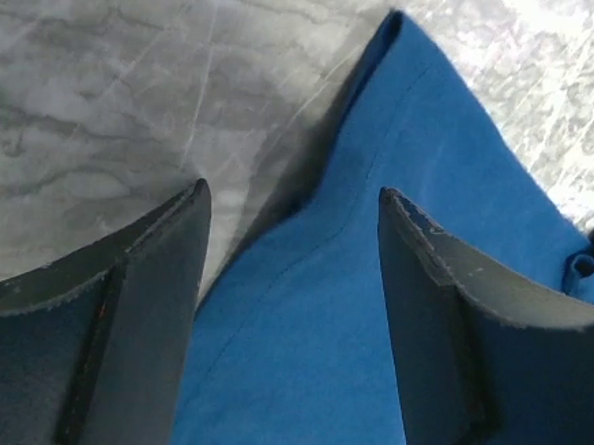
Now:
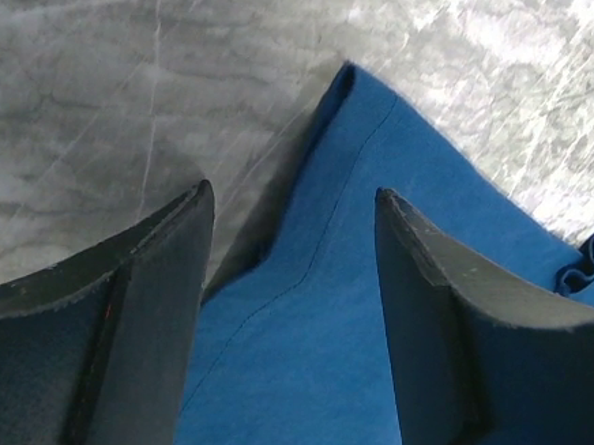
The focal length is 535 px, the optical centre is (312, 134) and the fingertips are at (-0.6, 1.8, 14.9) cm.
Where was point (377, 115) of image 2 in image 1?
[417, 68]
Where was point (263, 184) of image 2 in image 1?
[306, 130]
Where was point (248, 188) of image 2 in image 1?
[292, 133]
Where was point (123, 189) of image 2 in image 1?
[175, 120]
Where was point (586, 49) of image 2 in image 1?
out of view
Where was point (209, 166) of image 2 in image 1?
[257, 105]
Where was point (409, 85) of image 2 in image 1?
[446, 41]
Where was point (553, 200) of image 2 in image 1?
[567, 182]
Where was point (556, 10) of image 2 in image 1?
out of view
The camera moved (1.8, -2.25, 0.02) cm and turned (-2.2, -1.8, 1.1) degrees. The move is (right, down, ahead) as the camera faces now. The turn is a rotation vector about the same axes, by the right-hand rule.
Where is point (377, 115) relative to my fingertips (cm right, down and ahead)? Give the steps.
In image 1: (417, 68)
Lens distortion: small
Corrected for the turn = (417, 68) rotated by (2.2, 1.8, -1.1) degrees = (434, 44)
Disparity in y = 44 - 115 = -71 px
Pixels from centre = 44 - 134 = -90 px
Depth = (focal length × move down - pixels from centre × move ahead) / disparity = (535 × (-2.25) - (-90) × 0.02) / (-71) = (-1203.75 - (-1.8)) / (-71) = -1201.95 / (-71) = 16.9 cm
Right of the camera = (x - centre x) × depth / focal length = (377 - 312) × 16.9 / 535 = 2.1 cm
Down from the camera = (y - centre y) × depth / focal length = (115 - 134) × 16.9 / 535 = -0.6 cm
Offset = (right, down, depth) - fingertips = (2.1, -0.6, 16.9) - (-0.6, 1.8, 14.9) = (2.7, -2.4, 2.0) cm
Between the fingers? no
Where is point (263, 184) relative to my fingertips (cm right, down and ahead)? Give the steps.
In image 1: (306, 130)
Lens distortion: small
Corrected for the turn = (306, 130) rotated by (2.2, 1.8, -1.1) degrees = (323, 109)
Disparity in y = 109 - 184 = -75 px
Pixels from centre = 109 - 134 = -25 px
Depth = (focal length × move down - pixels from centre × move ahead) / disparity = (535 × (-2.25) - (-25) × 0.02) / (-75) = (-1203.75 - (-0.5)) / (-75) = -1203.25 / (-75) = 16.0 cm
Right of the camera = (x - centre x) × depth / focal length = (263 - 312) × 16.0 / 535 = -1.5 cm
Down from the camera = (y - centre y) × depth / focal length = (184 - 134) × 16.0 / 535 = 1.5 cm
Offset = (right, down, depth) - fingertips = (-1.5, 1.5, 16.0) - (-0.6, 1.8, 14.9) = (-0.9, -0.3, 1.1) cm
Between the fingers? maybe
